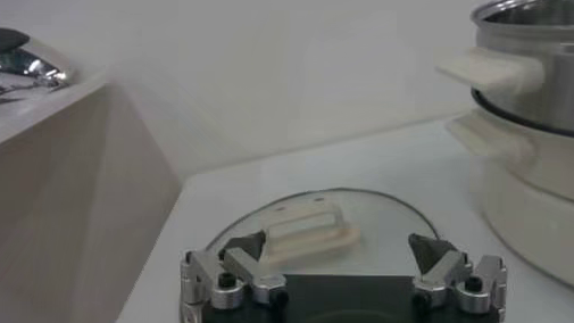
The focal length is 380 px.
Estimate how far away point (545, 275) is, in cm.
33.4
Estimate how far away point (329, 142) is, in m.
0.68
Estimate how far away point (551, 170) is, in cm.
28.2
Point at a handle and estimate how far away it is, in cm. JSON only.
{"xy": [489, 69], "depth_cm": 26.9}
